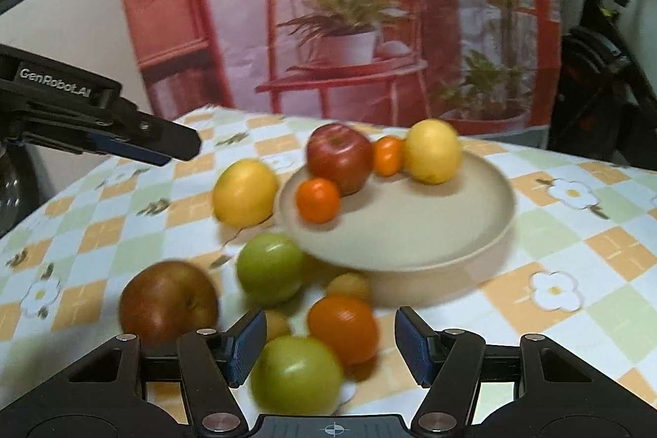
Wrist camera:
Prompt: Would a depth camera at this viewpoint give the orange at 342,323 a greater depth reading than the apple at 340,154?
Response: no

Prompt: If the picture loses rows of pixels from its bottom, does the green fruit at 268,265 outlast the apple?
Response: no

Prompt: If depth is the z coordinate along the optical axis, pointing away from the lens, is the depth of the apple lower than that of the orange at 342,323?
Response: no

